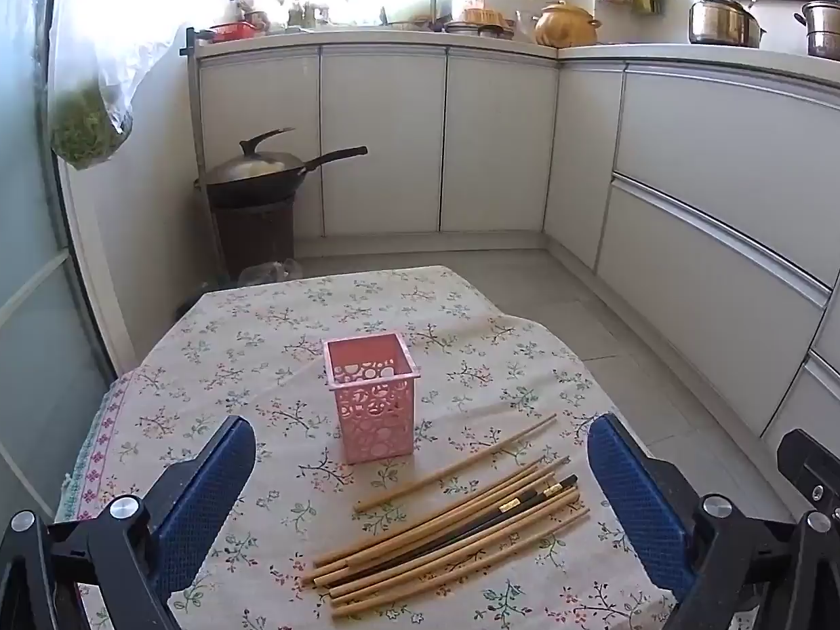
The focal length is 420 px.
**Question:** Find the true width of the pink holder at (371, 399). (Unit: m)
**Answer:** about 0.070 metres

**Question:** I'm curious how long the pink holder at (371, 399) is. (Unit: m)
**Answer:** about 0.122 metres

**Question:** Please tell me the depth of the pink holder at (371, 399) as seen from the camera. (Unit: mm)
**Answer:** about 350 millimetres

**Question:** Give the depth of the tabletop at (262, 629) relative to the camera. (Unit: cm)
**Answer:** about 22.3 centimetres

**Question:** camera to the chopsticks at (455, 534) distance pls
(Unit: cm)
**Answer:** about 31.3 centimetres

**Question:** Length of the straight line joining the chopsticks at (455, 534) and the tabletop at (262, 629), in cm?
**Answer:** about 17.9 centimetres

